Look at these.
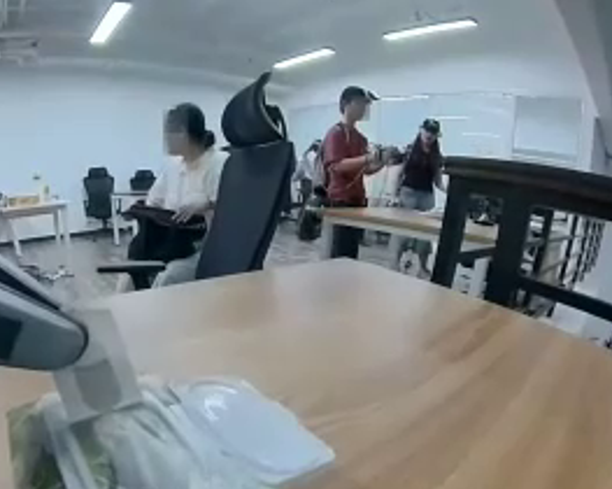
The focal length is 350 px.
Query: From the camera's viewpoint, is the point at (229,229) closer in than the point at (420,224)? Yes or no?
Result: yes
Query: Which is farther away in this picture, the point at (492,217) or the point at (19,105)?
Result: the point at (19,105)
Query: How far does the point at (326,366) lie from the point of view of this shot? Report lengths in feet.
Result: 1.1 feet
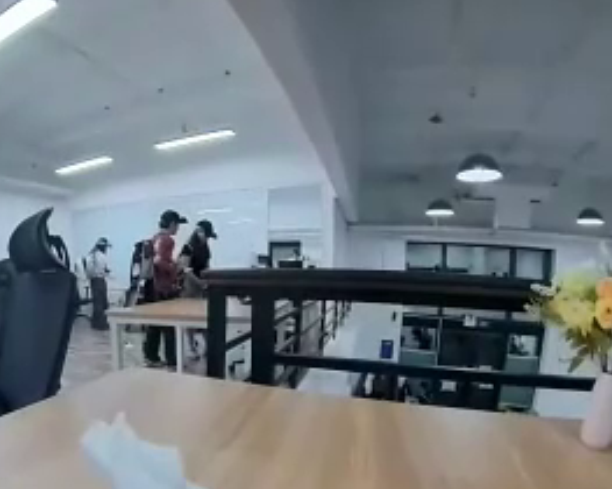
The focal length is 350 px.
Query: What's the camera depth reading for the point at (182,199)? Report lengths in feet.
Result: 18.4 feet
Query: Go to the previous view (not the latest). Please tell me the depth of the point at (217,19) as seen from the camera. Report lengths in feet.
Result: 16.5 feet
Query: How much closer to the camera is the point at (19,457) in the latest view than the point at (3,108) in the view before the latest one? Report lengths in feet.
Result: 11.2 feet
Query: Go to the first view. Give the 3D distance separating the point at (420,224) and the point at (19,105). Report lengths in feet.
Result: 17.2 feet
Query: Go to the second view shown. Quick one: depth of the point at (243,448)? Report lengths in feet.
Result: 1.4 feet
